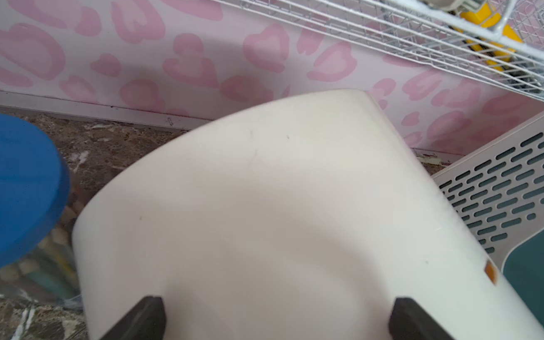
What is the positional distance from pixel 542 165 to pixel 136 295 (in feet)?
1.37

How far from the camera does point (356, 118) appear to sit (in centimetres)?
13.1

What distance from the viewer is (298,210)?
0.352 feet

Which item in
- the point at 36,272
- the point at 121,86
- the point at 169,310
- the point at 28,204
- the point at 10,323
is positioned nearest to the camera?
the point at 169,310

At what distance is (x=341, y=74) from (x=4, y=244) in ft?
1.08

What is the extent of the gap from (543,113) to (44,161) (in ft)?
1.55

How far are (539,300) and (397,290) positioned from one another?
0.31 m

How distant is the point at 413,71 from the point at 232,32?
0.765ft

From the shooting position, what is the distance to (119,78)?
0.32 meters

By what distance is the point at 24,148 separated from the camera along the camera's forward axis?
0.13 metres

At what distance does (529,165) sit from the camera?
0.33m

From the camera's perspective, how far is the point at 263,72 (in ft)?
1.08

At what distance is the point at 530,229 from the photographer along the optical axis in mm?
311

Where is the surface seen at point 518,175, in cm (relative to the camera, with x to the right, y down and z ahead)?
(30.2, 0.6, 33.9)

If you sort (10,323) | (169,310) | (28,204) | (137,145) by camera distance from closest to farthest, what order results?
(169,310) < (28,204) < (10,323) < (137,145)

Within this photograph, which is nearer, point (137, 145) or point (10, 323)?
point (10, 323)

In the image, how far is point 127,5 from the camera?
254 millimetres

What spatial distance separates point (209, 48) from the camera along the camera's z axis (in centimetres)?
29.8

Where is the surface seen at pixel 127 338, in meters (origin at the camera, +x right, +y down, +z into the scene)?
(-0.038, 0.041, 0.077)

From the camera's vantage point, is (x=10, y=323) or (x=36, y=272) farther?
(x=10, y=323)

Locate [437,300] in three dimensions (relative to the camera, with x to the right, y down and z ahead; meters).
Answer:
(0.060, 0.045, 0.104)

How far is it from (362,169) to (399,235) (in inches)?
1.13

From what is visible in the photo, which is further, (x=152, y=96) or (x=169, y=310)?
(x=152, y=96)
